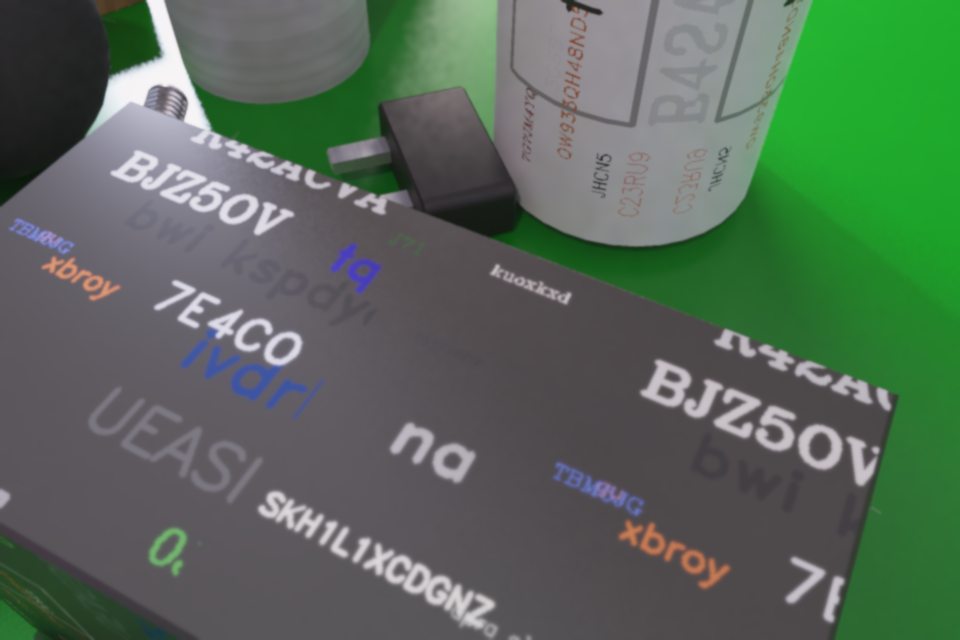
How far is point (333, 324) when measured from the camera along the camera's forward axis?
0.111 m

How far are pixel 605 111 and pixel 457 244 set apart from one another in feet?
0.280

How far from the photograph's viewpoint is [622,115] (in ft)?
0.625

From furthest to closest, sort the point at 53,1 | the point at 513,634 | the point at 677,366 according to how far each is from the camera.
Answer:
the point at 53,1 > the point at 677,366 > the point at 513,634

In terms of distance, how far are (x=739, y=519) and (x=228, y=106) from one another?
216mm

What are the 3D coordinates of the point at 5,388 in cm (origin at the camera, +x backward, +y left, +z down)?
(-10.4, 5.6, 0.8)

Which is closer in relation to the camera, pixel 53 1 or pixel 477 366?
pixel 477 366

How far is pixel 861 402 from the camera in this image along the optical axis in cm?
10.4

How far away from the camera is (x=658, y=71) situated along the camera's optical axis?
0.592 ft

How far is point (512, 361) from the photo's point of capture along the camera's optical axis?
107 mm

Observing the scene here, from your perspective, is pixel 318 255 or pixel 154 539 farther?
pixel 318 255

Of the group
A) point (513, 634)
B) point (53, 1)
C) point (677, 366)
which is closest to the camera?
point (513, 634)

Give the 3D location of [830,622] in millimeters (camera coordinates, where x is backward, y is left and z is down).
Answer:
(-88, -35, 30)

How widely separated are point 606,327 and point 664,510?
2.5cm

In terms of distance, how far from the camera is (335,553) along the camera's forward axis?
0.301 feet

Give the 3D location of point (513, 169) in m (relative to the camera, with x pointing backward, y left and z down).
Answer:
(-0.224, -0.009, -0.038)

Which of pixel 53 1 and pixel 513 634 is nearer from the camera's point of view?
pixel 513 634

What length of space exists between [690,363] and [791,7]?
0.106m

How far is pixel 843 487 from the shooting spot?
9.7 centimetres

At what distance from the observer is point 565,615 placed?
88mm

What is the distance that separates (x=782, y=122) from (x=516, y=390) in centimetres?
19.1

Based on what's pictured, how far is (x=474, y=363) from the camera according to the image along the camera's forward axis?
0.107 metres

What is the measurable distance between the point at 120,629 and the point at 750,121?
164 millimetres
